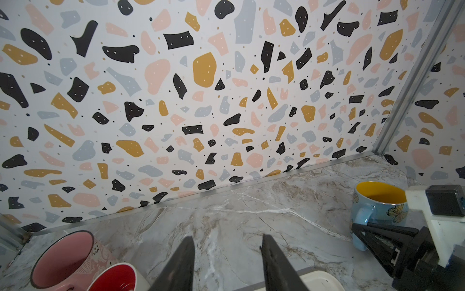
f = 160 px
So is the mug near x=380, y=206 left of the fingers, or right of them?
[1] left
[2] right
[2]
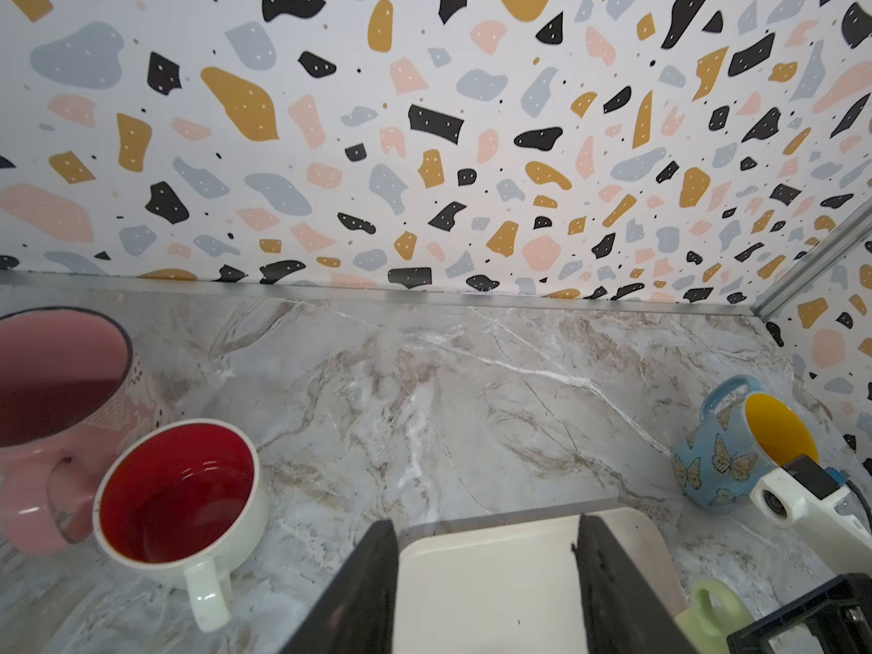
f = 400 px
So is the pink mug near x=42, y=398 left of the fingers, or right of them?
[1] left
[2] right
[1]
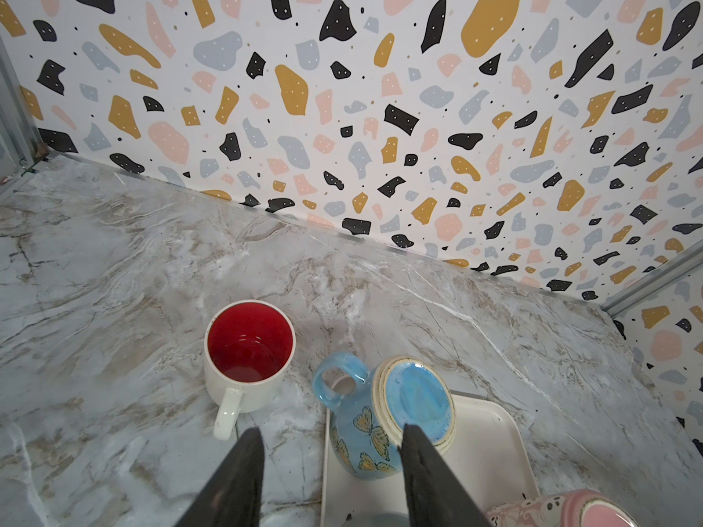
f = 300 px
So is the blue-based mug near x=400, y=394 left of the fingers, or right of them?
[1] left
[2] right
[2]
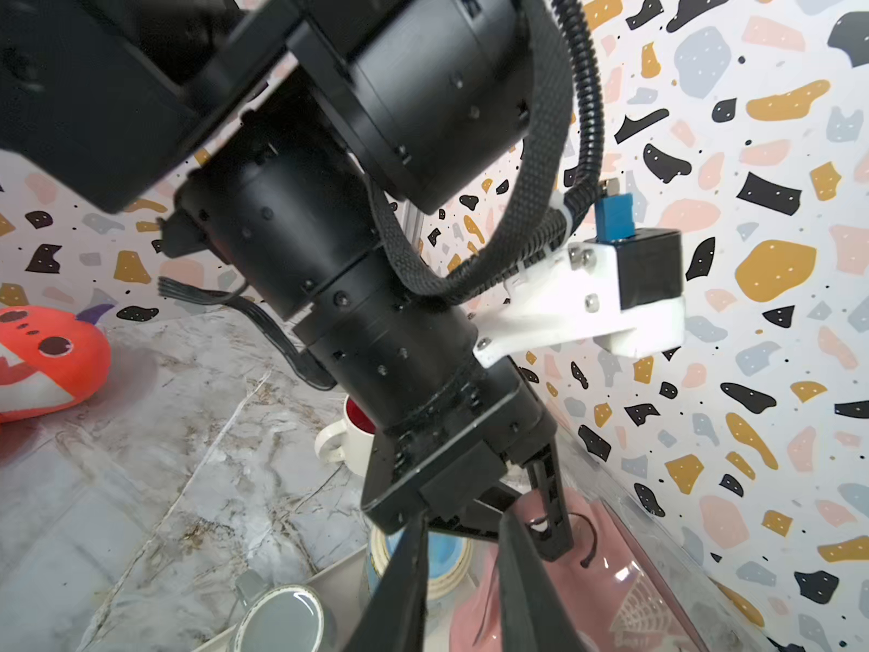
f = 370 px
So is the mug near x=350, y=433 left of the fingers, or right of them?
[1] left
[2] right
[1]
